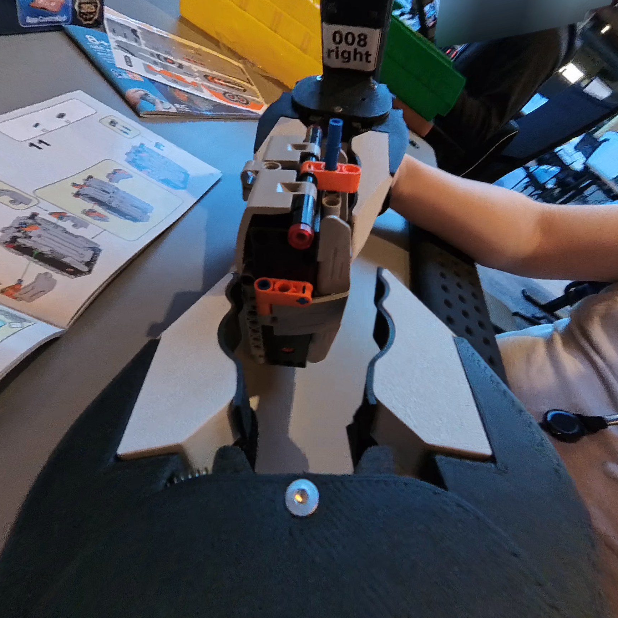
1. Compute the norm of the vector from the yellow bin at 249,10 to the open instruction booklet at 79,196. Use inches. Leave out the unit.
15.6
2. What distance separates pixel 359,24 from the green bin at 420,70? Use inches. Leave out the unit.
23.7
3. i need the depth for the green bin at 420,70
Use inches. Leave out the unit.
24.2
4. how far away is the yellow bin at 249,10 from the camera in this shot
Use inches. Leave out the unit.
14.8
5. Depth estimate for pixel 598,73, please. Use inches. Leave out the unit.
177.4
